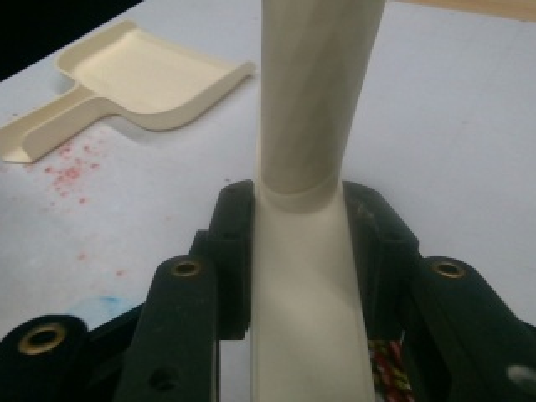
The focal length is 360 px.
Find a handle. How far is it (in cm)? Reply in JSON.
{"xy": [27, 138], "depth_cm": 25.7}
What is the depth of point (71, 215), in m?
0.231
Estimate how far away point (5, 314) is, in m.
0.192
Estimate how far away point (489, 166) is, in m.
0.214
